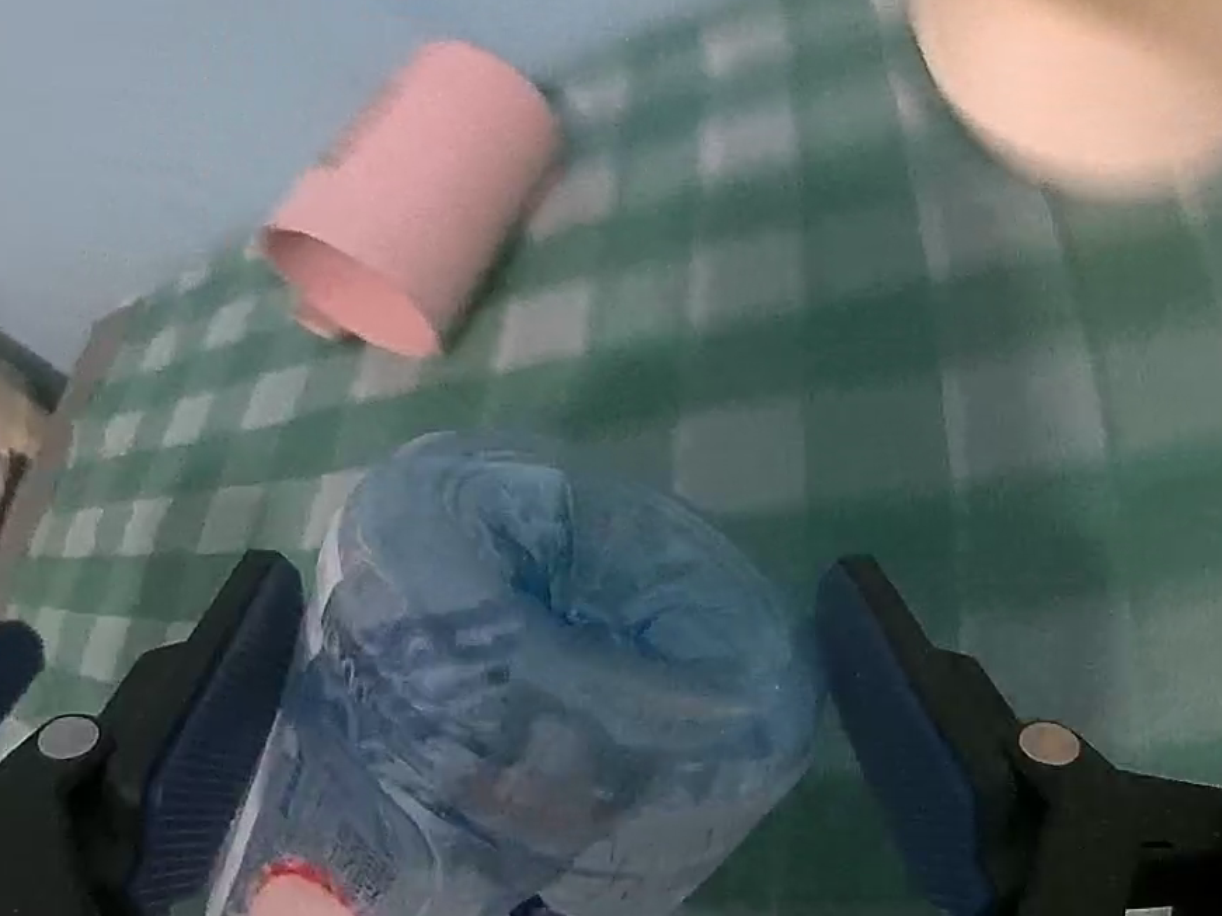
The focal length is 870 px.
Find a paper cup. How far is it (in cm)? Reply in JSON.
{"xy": [392, 232], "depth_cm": 26.4}
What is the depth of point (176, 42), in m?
0.389
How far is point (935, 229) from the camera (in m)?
0.216
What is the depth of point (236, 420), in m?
0.366
